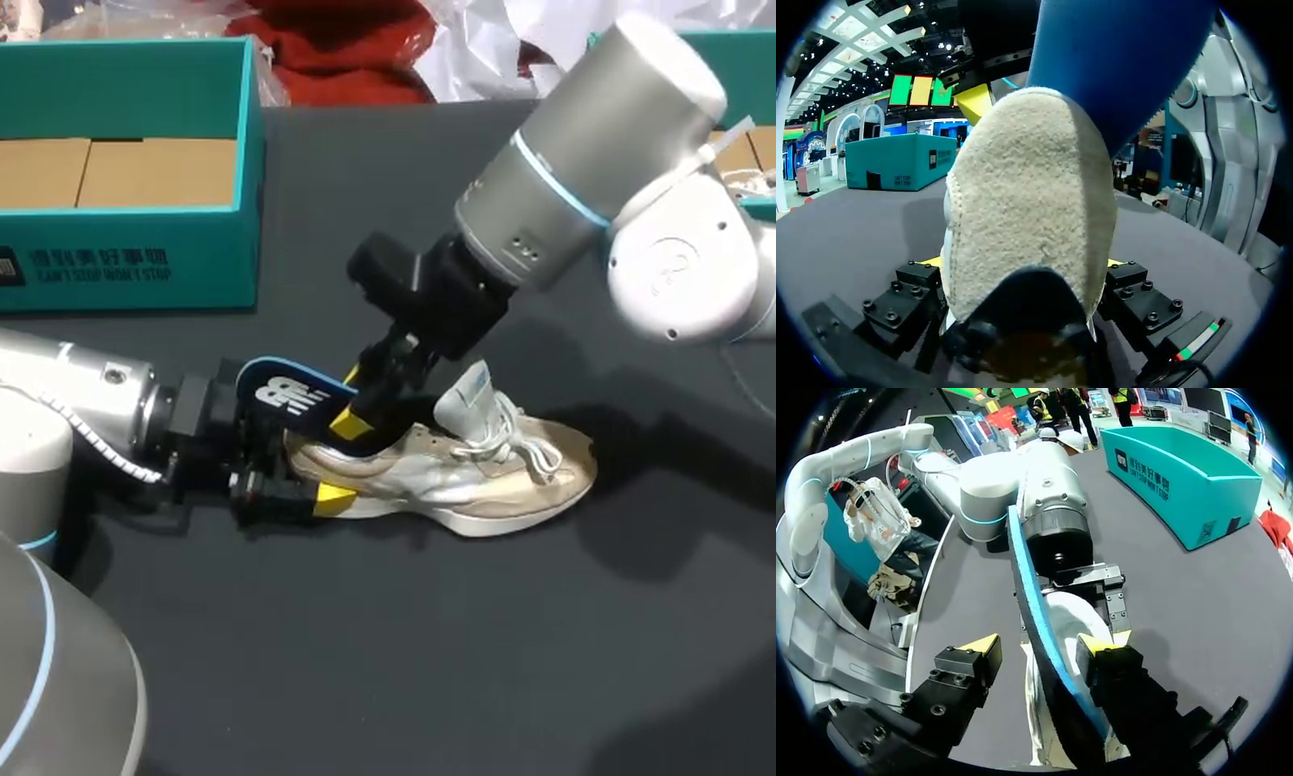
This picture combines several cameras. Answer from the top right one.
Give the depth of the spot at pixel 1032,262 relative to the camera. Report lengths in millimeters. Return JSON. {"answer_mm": 56}
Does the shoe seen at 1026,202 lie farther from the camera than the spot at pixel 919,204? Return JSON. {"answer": false}
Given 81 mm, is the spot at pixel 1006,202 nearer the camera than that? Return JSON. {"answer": true}
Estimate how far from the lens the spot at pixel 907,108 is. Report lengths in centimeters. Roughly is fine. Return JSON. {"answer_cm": 390}
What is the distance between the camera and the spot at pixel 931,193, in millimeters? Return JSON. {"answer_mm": 354}
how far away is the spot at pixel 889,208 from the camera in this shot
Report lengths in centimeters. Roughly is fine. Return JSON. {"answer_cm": 24}
